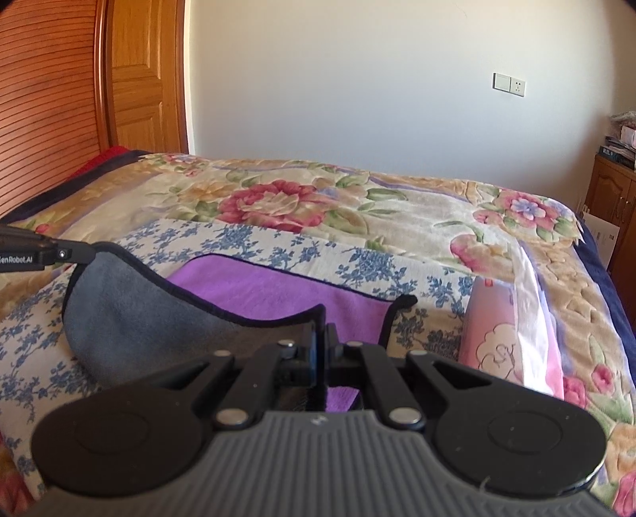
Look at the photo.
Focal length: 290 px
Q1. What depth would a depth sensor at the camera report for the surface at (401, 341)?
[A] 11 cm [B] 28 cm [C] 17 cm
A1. [B] 28 cm

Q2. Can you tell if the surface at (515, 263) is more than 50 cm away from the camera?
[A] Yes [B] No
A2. [B] No

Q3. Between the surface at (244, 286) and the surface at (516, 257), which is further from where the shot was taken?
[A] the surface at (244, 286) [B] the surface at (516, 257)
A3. [A] the surface at (244, 286)

